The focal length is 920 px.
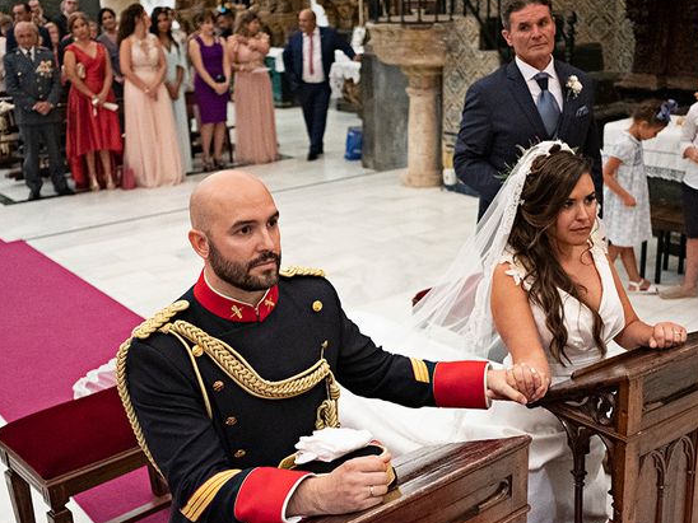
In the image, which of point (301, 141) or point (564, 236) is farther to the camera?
point (301, 141)

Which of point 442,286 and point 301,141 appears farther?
point 301,141

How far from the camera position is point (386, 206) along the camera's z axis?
8481 millimetres

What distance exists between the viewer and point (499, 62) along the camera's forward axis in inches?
322

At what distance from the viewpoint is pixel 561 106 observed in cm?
390

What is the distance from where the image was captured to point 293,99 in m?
15.8

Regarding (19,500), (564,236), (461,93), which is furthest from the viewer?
(461,93)

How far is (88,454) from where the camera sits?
304 cm

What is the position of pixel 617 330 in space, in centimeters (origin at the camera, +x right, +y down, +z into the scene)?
(81, 21, 275)

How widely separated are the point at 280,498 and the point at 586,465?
4.86 ft

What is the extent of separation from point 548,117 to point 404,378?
1.98m

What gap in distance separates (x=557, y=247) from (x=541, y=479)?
0.71 m

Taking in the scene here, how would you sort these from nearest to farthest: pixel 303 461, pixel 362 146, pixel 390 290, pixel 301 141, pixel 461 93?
pixel 303 461
pixel 390 290
pixel 461 93
pixel 362 146
pixel 301 141

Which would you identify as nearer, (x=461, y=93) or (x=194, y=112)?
(x=461, y=93)

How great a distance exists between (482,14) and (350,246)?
10.9 feet

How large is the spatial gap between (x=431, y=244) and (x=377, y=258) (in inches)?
21.4

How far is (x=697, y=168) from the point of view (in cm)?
541

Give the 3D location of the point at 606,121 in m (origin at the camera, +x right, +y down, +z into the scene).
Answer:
(2.06, -1.12, 7.33)

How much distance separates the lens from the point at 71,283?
21.6ft

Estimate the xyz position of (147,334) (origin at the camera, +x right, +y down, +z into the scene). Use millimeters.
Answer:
(-419, 151, 1914)

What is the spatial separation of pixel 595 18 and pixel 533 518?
797 cm

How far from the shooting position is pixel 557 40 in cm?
957

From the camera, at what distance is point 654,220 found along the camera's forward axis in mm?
6000
